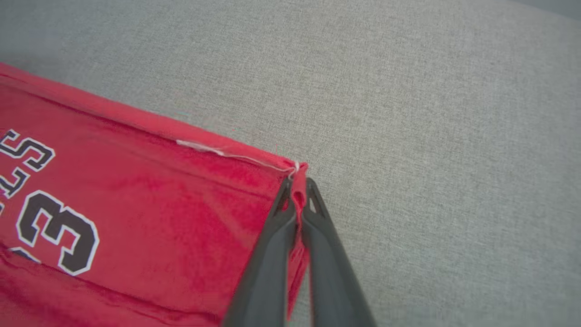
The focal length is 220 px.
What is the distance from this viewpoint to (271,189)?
154mm

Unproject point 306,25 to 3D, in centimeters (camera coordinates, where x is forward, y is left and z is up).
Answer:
(20.6, -1.6, 12.8)

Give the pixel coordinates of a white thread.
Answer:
(221,153)

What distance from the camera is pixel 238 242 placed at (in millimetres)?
148

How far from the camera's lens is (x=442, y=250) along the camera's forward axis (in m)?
0.14

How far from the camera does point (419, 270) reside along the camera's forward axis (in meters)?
0.14

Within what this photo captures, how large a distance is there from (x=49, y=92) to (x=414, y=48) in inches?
12.67

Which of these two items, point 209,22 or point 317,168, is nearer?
point 317,168

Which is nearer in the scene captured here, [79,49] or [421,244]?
[421,244]

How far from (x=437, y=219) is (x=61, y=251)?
0.883 feet

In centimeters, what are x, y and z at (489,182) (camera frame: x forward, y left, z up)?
(15.6, -14.4, -1.4)

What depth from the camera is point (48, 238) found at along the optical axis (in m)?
0.16

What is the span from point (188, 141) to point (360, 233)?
13.9cm

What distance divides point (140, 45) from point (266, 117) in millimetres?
149

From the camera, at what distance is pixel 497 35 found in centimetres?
19.9

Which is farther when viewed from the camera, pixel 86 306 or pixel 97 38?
pixel 97 38

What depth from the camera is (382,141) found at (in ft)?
0.55

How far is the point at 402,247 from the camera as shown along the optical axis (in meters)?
0.15
